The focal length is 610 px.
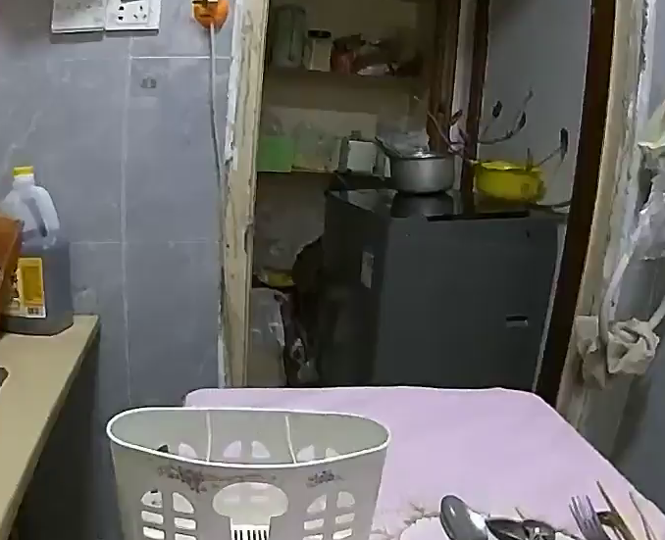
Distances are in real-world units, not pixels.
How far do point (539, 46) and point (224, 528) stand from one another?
1.699 metres

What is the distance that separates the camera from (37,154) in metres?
0.866

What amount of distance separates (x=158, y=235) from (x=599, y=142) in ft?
2.797

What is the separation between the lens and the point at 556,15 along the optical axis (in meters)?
1.559

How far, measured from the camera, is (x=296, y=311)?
6.912ft

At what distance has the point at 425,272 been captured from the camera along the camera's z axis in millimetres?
1431

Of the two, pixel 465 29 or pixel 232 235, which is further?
pixel 465 29

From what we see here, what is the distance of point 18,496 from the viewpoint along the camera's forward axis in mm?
467

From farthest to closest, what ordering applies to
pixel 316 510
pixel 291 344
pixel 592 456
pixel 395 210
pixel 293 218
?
1. pixel 293 218
2. pixel 291 344
3. pixel 395 210
4. pixel 592 456
5. pixel 316 510

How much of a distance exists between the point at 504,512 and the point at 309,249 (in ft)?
5.037

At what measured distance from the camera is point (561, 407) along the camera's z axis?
121.4cm

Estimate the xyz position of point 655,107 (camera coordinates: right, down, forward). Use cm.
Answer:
(62.3, -34.5, 104.1)

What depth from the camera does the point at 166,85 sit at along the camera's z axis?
0.887m

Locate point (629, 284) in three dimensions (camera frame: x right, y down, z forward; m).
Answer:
(0.580, 0.010, 1.091)

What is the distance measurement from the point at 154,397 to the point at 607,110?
3.321ft

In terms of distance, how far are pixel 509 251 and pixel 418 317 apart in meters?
0.294

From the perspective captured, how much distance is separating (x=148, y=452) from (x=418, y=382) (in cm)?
122.7

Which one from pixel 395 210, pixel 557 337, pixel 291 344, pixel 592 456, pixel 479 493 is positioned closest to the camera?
pixel 479 493

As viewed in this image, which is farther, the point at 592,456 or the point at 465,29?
the point at 465,29

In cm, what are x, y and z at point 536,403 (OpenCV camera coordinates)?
(27.2, 17.1, 76.0)

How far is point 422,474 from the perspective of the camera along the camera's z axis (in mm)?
564

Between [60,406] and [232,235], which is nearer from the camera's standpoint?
[60,406]

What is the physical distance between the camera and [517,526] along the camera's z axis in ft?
1.583
